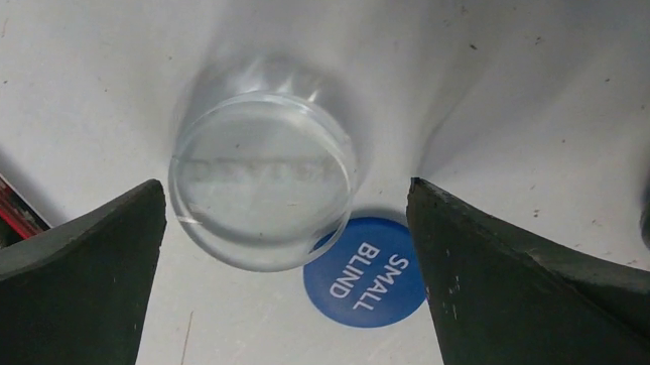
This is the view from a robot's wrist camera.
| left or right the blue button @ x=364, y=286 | Right. |
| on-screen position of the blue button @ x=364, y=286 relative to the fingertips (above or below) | Below. |
